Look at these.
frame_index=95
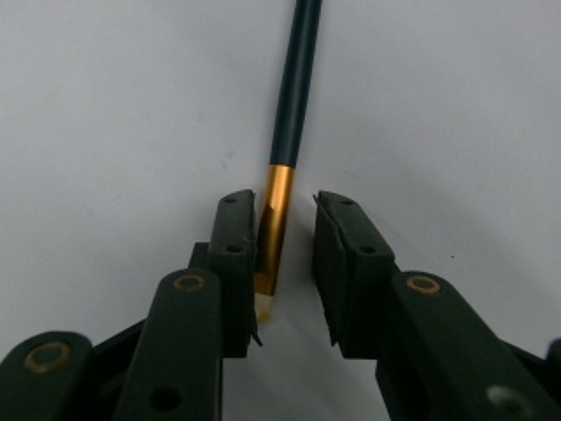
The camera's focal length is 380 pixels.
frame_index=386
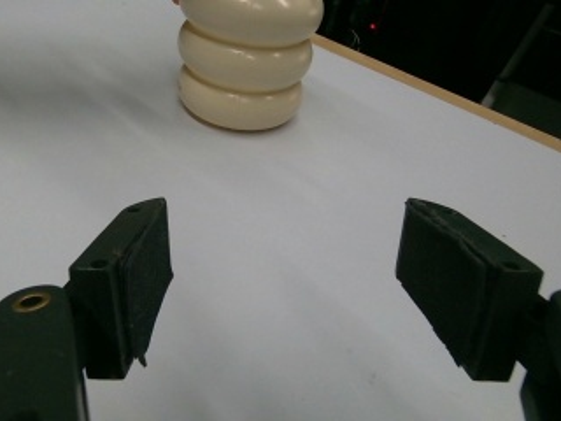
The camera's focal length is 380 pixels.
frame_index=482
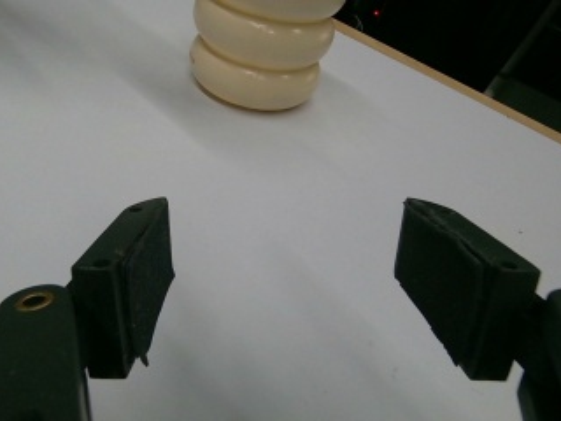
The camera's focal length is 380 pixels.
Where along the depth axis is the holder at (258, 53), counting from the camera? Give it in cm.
The holder at (258, 53) lies at roughly 25.0 centimetres from the camera.
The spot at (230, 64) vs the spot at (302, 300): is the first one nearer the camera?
No
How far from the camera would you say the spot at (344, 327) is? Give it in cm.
In this image, the depth of the spot at (344, 327) is roughly 17.3 centimetres.
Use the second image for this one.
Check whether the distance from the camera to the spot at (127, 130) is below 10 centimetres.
No
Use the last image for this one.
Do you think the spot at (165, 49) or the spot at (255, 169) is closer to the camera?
Of the spot at (165, 49) and the spot at (255, 169), the one in front from the camera's view is the spot at (255, 169).
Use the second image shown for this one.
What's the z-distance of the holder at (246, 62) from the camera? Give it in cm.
The picture puts the holder at (246, 62) at a depth of 25.6 centimetres.
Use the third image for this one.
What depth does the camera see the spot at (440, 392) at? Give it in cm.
The camera sees the spot at (440, 392) at a depth of 16.3 centimetres.
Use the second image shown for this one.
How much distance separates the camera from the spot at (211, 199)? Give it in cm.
The spot at (211, 199) sits 23.2 centimetres from the camera.
